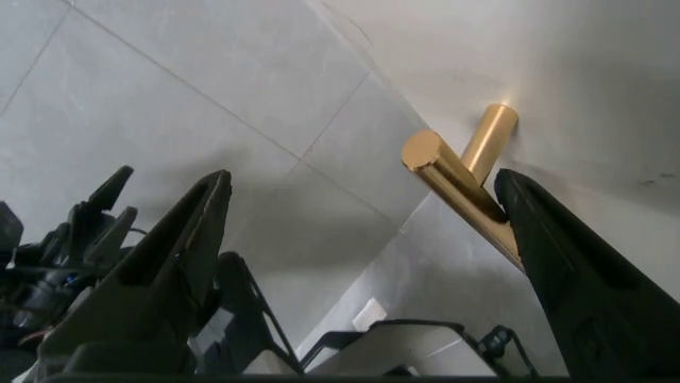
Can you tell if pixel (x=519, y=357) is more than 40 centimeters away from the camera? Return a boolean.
True
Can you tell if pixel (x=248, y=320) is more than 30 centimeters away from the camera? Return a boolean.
True
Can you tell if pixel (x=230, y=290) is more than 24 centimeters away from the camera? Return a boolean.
True
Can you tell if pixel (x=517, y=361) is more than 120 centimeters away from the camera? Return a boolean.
False
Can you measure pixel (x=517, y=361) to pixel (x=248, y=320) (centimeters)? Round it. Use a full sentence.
The straight-line distance between pixel (x=517, y=361) and pixel (x=248, y=320) is 43 centimeters.
